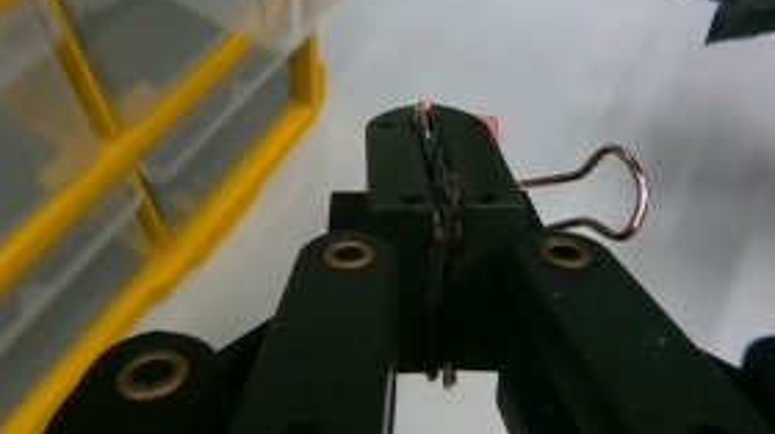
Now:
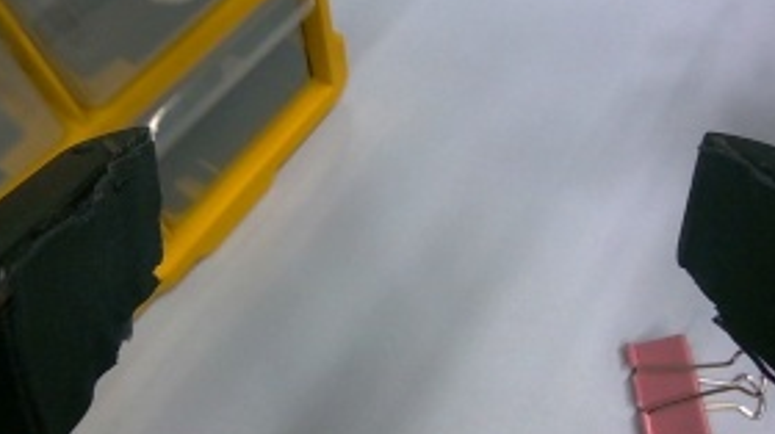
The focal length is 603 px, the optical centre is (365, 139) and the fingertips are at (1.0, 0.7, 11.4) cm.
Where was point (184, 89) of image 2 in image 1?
[197, 111]
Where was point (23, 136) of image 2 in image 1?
[59, 155]
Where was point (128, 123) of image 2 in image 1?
[152, 141]
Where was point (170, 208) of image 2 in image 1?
[169, 221]
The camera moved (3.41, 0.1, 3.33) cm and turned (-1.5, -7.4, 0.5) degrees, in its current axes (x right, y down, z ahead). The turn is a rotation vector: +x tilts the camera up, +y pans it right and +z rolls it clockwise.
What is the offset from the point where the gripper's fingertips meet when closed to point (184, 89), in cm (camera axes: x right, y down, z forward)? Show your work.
In image 1: (197, 111)
Lens distortion: small
Without the rotation = (197, 111) rotated by (1.5, 7.4, -0.5) degrees = (278, 97)
Disparity in x = 278 − 184 = 94 px
Pixels from centre = 278 − 365 = -87 px
Depth = (focal length × move right − pixels from centre × move ahead) / disparity = (603 × 3.41 − (-87) × 3.33) / 94 = (2056.23 − (-289.71)) / 94 = 2345.94 / 94 = 25.0 cm
Right of the camera = (x − centre x) × depth / focal length = (184 − 365) × 25.0 / 603 = -7.5 cm
Down from the camera = (y − centre y) × depth / focal length = (89 − 139) × 25.0 / 603 = -2.1 cm
From the fingertips = (right, down, depth) − fingertips = (-7.5, -2.1, 25.0) − (1.0, 0.7, 11.4) = (-8.5, -2.8, 13.6) cm
Would the fingertips close on that exact spot? no
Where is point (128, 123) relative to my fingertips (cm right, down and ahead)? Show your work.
In image 1: (152, 141)
Lens distortion: small
Without the rotation = (152, 141) rotated by (1.5, 7.4, -0.5) degrees = (236, 127)
Disparity in x = 236 − 128 = 108 px
Pixels from centre = 236 − 365 = -129 px
Depth = (focal length × move right − pixels from centre × move ahead) / disparity = (603 × 3.41 − (-129) × 3.33) / 108 = (2056.23 − (-429.57)) / 108 = 2485.8 / 108 = 23.0 cm
Right of the camera = (x − centre x) × depth / focal length = (128 − 365) × 23.0 / 603 = -9.0 cm
Down from the camera = (y − centre y) × depth / focal length = (123 − 139) × 23.0 / 603 = -0.6 cm
From the fingertips = (right, down, depth) − fingertips = (-9.0, -0.6, 23.0) − (1.0, 0.7, 11.4) = (-10.0, -1.3, 11.6) cm
Would the fingertips close on that exact spot? no
